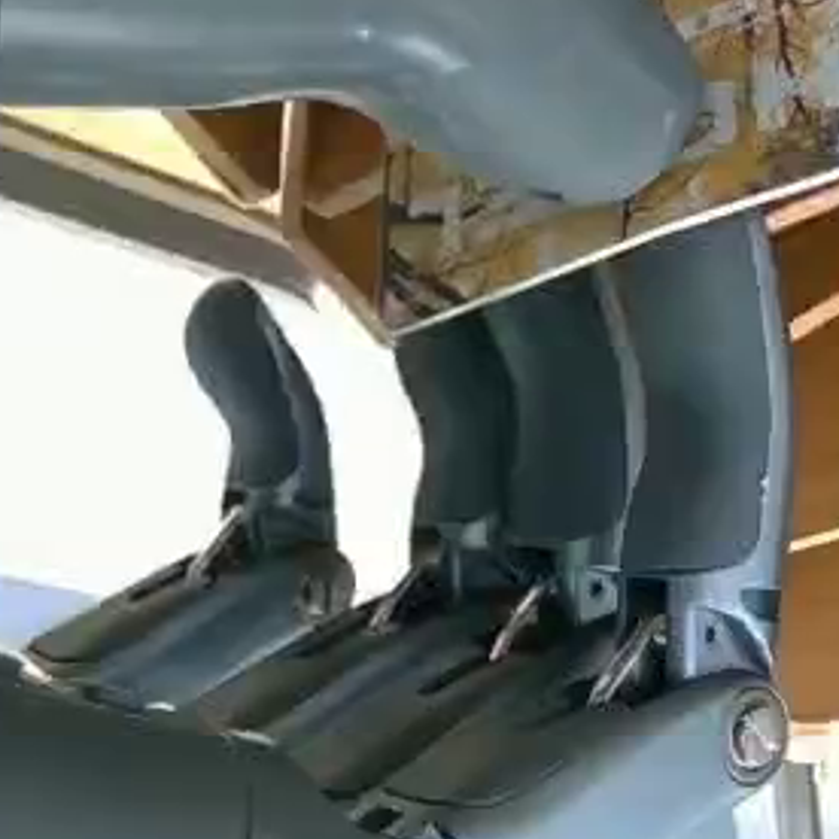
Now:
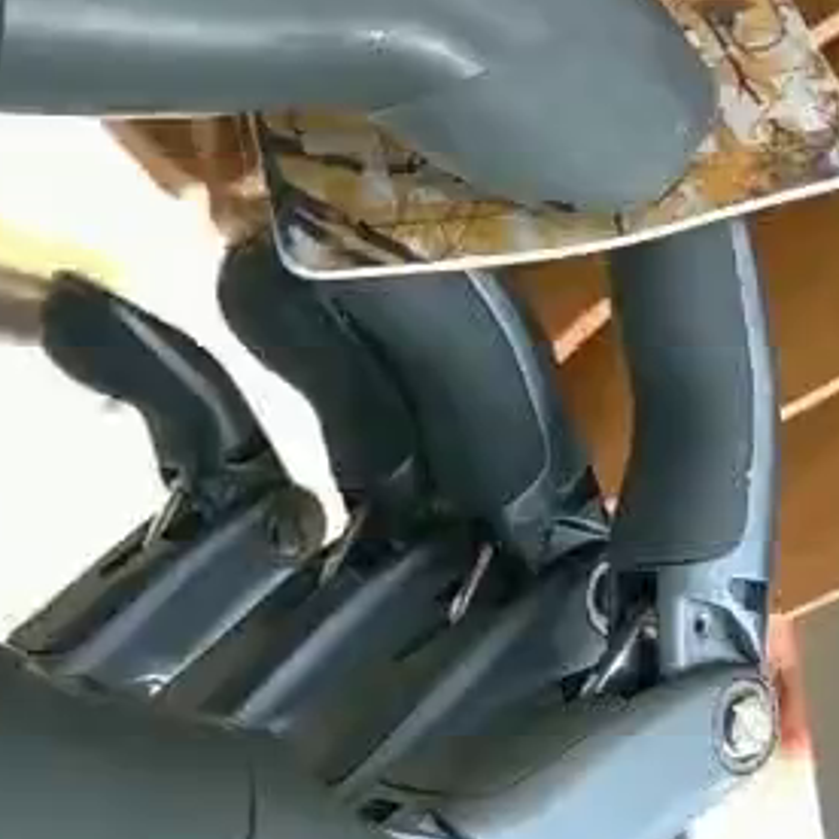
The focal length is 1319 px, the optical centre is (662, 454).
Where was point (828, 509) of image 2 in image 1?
out of view
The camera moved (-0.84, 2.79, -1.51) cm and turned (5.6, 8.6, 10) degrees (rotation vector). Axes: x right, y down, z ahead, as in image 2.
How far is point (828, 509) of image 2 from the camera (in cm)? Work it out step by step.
Match in image 1: out of view, so can't triangulate
Depth ~ 21.2 cm
